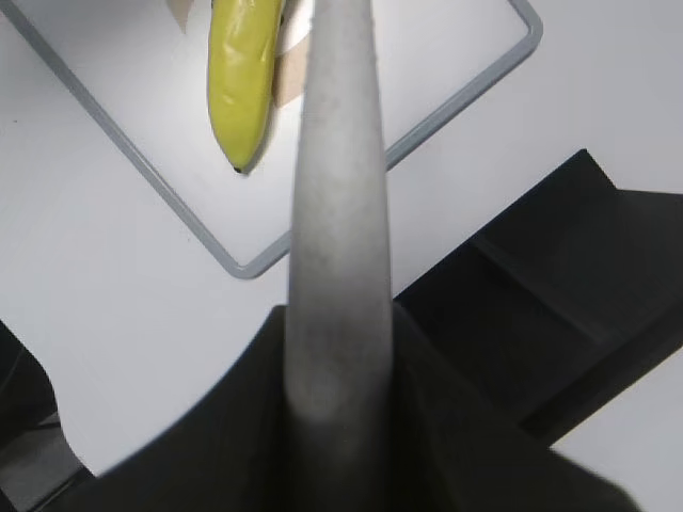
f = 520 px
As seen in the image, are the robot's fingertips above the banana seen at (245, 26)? No
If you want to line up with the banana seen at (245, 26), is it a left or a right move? Left
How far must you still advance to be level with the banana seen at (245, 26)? 17.6 cm
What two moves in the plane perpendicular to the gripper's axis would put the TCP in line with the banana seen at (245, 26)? Left: 4.1 cm / up: 6.0 cm
